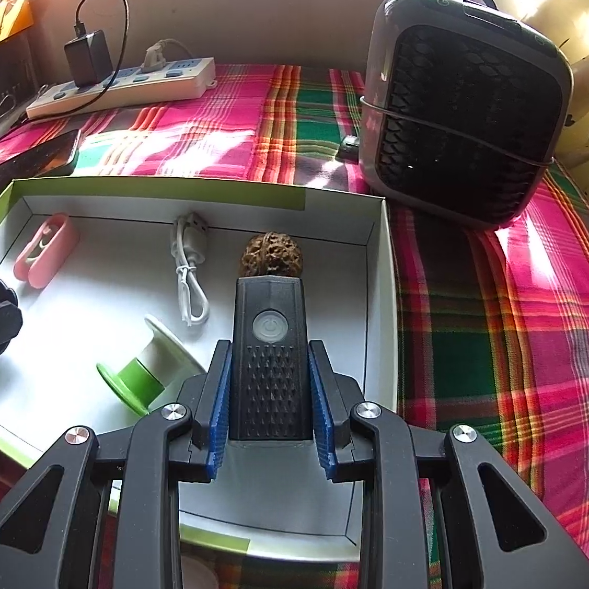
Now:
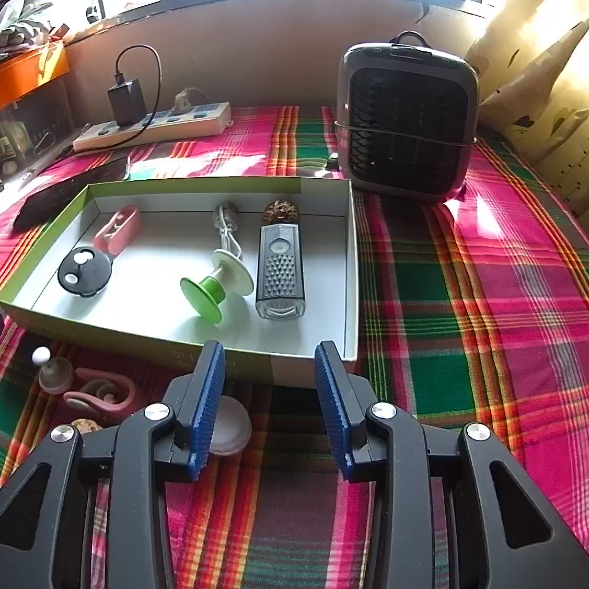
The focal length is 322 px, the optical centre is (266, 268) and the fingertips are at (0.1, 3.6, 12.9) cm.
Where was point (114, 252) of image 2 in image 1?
[37, 284]
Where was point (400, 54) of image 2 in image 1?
[475, 14]
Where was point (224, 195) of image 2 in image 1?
[189, 204]
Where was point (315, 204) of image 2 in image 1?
[323, 226]
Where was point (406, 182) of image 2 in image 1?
[453, 200]
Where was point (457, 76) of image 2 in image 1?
[551, 65]
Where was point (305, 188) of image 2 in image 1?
[311, 203]
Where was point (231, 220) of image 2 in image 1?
[195, 248]
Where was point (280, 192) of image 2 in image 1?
[272, 206]
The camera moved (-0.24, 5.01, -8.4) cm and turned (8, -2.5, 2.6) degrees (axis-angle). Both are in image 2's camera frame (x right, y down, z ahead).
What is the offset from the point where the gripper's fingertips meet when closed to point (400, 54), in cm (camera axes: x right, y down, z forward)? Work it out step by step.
Same point in image 1: (475, 14)
Lens distortion: too large to triangulate
Estimated depth ≈ 18.5 cm
Right of the camera ≈ 10.0 cm
Down from the camera ≈ -16.0 cm
Offset = (right, down, depth) − fingertips = (10.0, -16.0, 18.5) − (0.1, 3.6, 12.9) = (9.9, -19.6, 5.6) cm
Between the fingers? no
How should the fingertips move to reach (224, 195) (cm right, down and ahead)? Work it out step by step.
Same point in image 1: (189, 204)
Lens distortion: small
With the camera's turn undone = (189, 204) rotated by (-8, 2.5, -2.6) degrees = (203, 253)
Parallax in y = 253 − 195 = 58 px
Pixels from centre = 253 − 268 = -15 px
Depth = (focal length × move down − pixels from centre × move ahead) / parallax = (322 × 5.01 − (-15) × (-8.4)) / 58 = (1613.22 − 126) / 58 = 1487.22 / 58 = 25.6 cm
Right of the camera = (x − centre x) × depth / focal length = (224 − 266) × 25.6 / 322 = -3.3 cm
Down from the camera = (y − centre y) × depth / focal length = (195 − 268) × 25.6 / 322 = -5.8 cm
Offset = (right, down, depth) − fingertips = (-3.3, -5.8, 25.6) − (0.1, 3.6, 12.9) = (-3.4, -9.4, 12.7) cm
Between the fingers? no
